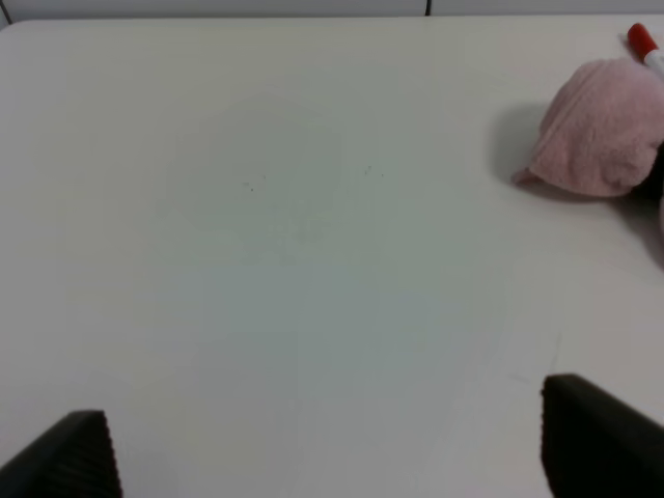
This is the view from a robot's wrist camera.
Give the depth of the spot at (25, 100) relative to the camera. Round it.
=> 20 in.
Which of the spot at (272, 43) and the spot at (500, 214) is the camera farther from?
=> The spot at (272, 43).
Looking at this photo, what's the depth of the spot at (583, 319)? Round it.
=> 16 in.
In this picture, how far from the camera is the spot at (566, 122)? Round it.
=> 17 in.
